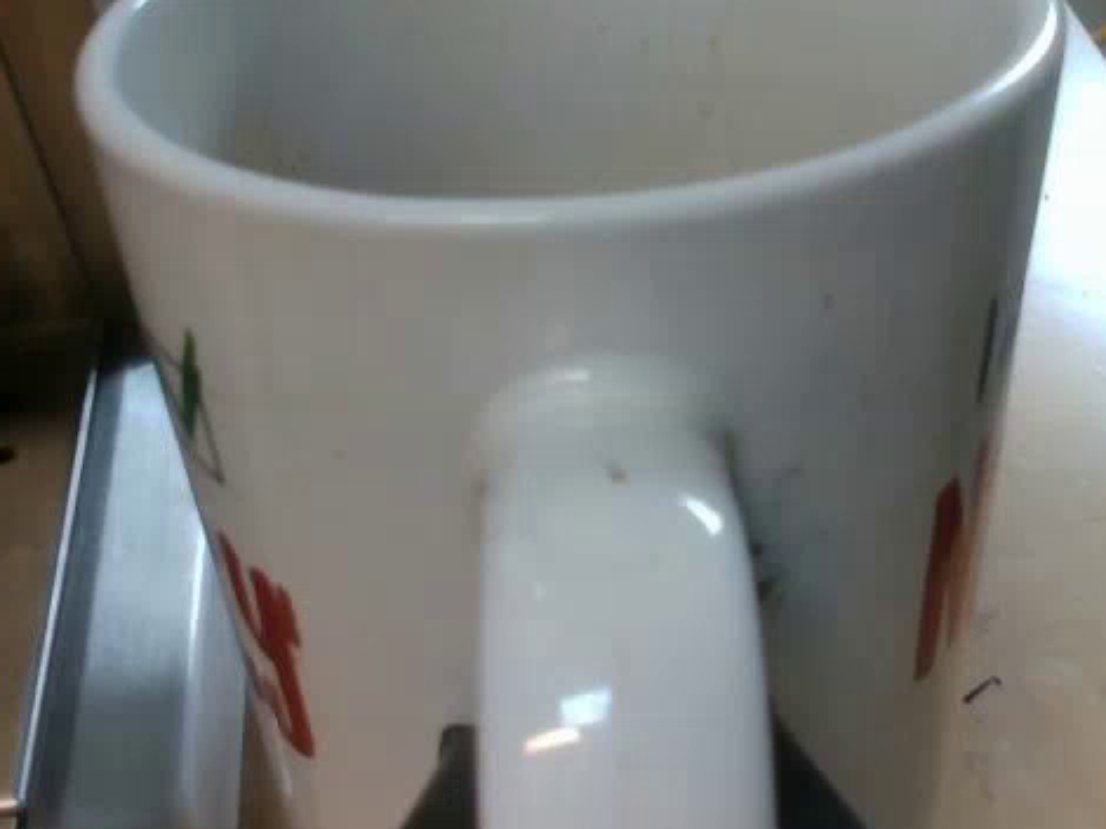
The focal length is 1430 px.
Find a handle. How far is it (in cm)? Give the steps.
Position in the image: (622, 681)
Edges: (476, 700), (765, 700)
Span in pixels = 765 - 476 = 289 px
True span ≈ 1.8 cm
Distance = focal length × true span / span in pixels = 1430 × 1.8 / 289 = 8.9 cm
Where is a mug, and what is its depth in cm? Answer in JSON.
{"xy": [575, 210], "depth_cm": 10.1}
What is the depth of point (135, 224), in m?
0.118
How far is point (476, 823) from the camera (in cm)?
8.6
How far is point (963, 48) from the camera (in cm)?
14.6
